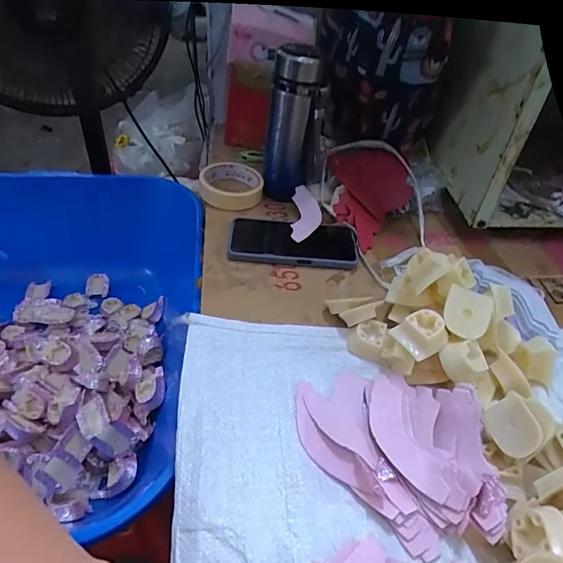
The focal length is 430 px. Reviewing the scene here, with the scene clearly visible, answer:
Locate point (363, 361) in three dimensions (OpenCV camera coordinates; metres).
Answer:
(0.084, 0.082, 0.442)

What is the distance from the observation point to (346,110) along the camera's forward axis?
0.59 meters

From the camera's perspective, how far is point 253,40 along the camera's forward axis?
0.64 m

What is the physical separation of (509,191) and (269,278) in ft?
1.19

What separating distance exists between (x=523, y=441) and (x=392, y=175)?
40.6cm

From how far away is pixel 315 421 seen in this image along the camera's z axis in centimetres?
38.5

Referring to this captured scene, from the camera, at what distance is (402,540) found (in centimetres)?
32.1

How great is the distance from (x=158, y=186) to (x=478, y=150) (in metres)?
0.54

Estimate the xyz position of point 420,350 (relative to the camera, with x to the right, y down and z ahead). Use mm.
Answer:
(126, 62, 391)

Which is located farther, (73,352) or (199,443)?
(73,352)

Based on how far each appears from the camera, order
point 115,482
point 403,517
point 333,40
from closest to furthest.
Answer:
point 403,517 → point 115,482 → point 333,40

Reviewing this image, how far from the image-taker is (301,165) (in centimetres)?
62.5

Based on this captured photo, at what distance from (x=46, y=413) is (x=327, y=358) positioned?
35.8 centimetres

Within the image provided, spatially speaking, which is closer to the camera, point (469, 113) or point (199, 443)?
point (199, 443)

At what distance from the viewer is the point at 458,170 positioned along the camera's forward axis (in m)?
0.60

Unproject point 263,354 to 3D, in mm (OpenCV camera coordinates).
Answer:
(-18, 73, 436)

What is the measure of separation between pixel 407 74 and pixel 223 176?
29.0 cm

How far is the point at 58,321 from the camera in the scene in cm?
68.9

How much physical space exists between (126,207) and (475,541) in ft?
2.62

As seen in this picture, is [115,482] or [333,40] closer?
[115,482]

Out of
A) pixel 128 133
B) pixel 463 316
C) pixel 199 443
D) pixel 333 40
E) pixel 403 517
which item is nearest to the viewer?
pixel 403 517

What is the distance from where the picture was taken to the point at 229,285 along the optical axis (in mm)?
499

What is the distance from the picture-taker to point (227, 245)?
57.2 cm
